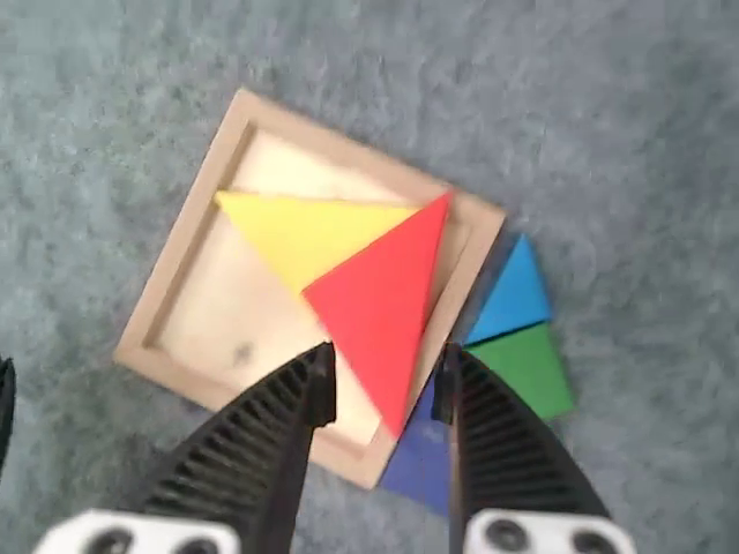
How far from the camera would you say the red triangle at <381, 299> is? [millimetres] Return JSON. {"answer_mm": 216}
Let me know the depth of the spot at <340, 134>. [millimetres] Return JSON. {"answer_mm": 228}
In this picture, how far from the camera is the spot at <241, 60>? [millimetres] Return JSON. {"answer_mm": 233}
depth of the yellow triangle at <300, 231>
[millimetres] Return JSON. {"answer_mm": 224}
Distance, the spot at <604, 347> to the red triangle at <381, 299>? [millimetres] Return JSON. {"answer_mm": 93}
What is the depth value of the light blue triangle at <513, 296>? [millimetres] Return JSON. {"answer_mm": 210}
